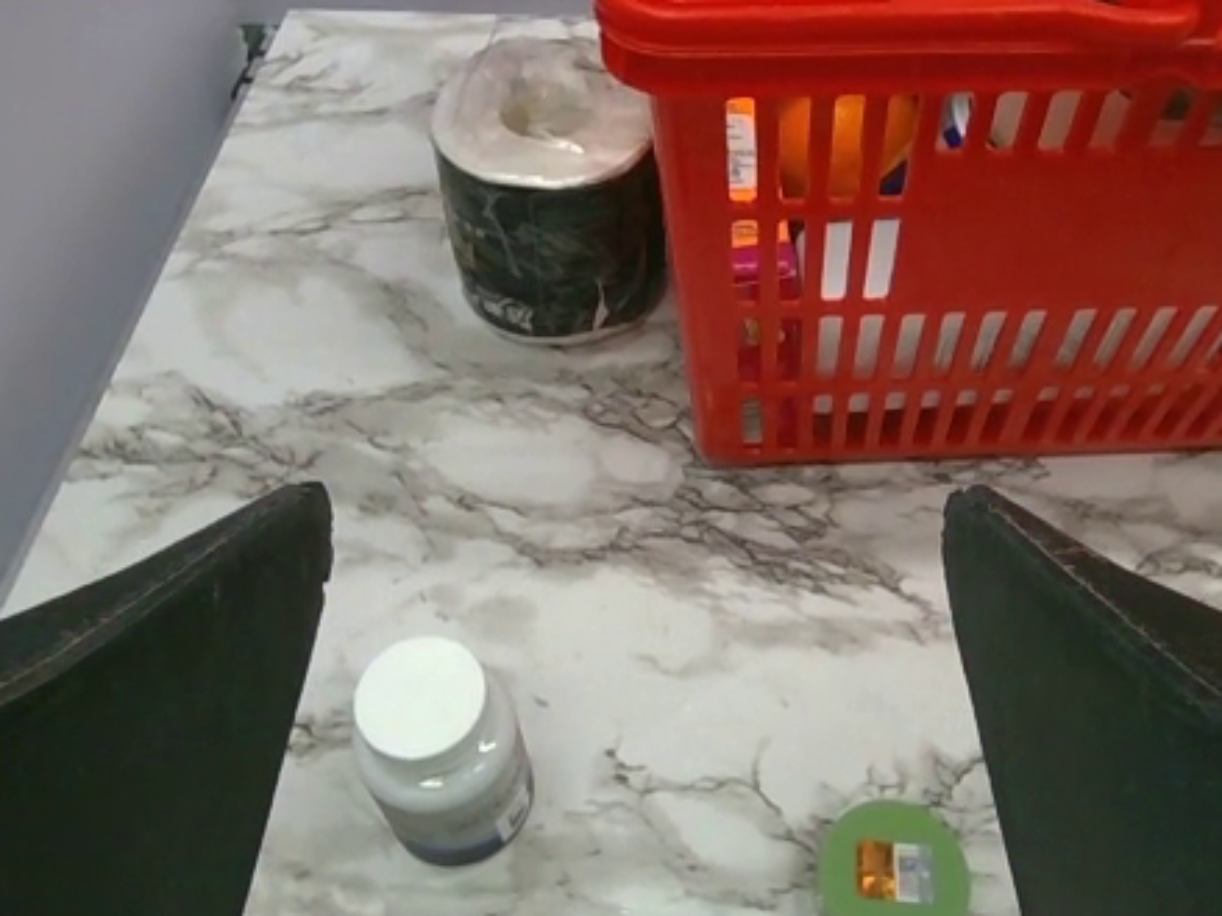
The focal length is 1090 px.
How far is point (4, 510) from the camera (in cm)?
48.3
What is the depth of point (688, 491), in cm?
47.0
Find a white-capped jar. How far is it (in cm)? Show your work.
Position in the image: (435, 744)
Edge pixels: (369, 786), (513, 714)
Span in the image = sqrt((513 - 369)^2 + (786 - 714)^2) = 161 px
Physical span: about 4.6 cm
Distance = focal length * physical span / span in the image = 1090 * 4.6 / 161 = 31.1 cm
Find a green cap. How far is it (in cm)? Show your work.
Position in the image: (892, 878)
Edge pixels: (819, 888), (970, 888)
Span in the image = 970 - 819 = 151 px
Physical span: about 4.9 cm
Distance = focal length * physical span / span in the image = 1090 * 4.9 / 151 = 35.4 cm
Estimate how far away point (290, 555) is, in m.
0.136
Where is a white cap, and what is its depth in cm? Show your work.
Position in the image: (424, 689)
Edge pixels: (370, 748), (466, 652)
Span in the image = sqrt((466 - 370)^2 + (748 - 652)^2) = 136 px
Physical span: about 3.8 cm
Distance = focal length * physical span / span in the image = 1090 * 3.8 / 136 = 30.5 cm
